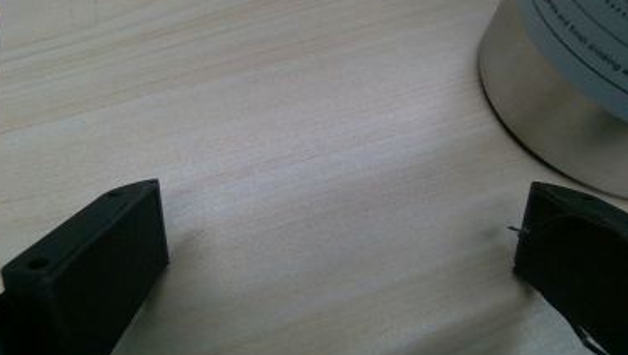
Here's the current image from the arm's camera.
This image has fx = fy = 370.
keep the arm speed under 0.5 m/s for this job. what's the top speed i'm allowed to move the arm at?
under 0.5 m/s

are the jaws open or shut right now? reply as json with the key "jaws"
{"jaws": "open"}

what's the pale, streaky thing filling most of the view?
it's a light wood-grain surface, like a tabletop.

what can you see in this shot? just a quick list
metal container with a grey label, wood-grain surface, two black gripper fingers

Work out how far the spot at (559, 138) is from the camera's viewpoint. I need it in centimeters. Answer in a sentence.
Looking through the camera, the spot at (559, 138) is about 10.7cm away.

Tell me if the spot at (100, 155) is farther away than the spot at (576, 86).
yes

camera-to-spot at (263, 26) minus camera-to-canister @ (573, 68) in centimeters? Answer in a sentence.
In this image, the spot at (263, 26) is behind the canister @ (573, 68) by roughly 4.8cm.

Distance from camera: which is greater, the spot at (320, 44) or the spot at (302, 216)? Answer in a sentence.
Between the spot at (320, 44) and the spot at (302, 216), the greater distance from the camera belongs to the spot at (320, 44).

